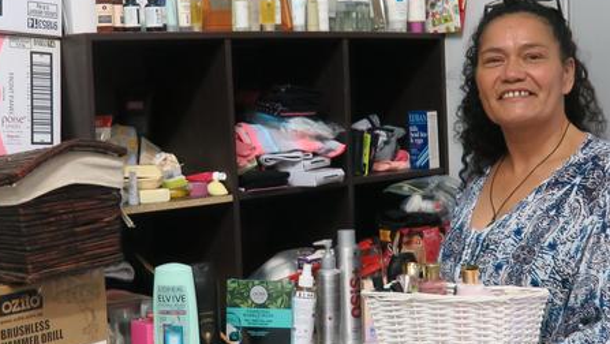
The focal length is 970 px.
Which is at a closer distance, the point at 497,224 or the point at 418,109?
the point at 497,224

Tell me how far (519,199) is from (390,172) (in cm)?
57

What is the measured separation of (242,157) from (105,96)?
347mm

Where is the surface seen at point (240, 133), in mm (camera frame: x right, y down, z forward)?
(-149, -90, 2236)

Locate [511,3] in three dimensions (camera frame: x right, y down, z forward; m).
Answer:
(0.42, -0.35, 1.99)

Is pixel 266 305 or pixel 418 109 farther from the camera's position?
pixel 418 109

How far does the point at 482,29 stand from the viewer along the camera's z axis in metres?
2.01

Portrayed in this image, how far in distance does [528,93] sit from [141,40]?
2.58ft

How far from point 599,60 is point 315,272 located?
850 mm

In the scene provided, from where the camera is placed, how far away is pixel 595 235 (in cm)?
177

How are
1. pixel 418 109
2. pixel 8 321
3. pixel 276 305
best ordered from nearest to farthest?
1. pixel 8 321
2. pixel 276 305
3. pixel 418 109

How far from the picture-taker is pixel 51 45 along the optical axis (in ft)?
6.26

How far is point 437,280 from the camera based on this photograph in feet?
5.84

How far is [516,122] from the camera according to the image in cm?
190

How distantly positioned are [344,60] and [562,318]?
0.84m

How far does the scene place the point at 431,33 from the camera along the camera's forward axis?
8.30 feet

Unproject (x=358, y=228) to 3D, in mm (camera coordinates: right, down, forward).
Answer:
(142, 151, 2576)

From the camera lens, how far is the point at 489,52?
1.96 metres

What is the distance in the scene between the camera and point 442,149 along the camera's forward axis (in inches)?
101

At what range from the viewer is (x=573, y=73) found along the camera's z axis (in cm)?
200

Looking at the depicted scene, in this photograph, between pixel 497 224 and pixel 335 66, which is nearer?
pixel 497 224

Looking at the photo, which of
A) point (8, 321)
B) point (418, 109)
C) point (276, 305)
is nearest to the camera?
point (8, 321)

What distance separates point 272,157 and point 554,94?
65 cm
